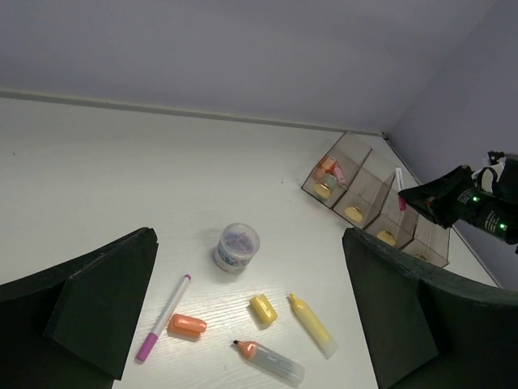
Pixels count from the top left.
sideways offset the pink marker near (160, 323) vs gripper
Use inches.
4.7 inches left
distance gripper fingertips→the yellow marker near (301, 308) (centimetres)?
36.5 centimetres
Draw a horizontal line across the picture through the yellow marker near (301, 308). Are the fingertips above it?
yes
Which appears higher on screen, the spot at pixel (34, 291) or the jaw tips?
the jaw tips
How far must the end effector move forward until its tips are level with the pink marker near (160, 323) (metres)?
0.046 metres
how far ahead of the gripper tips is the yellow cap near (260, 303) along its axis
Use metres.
0.088 metres
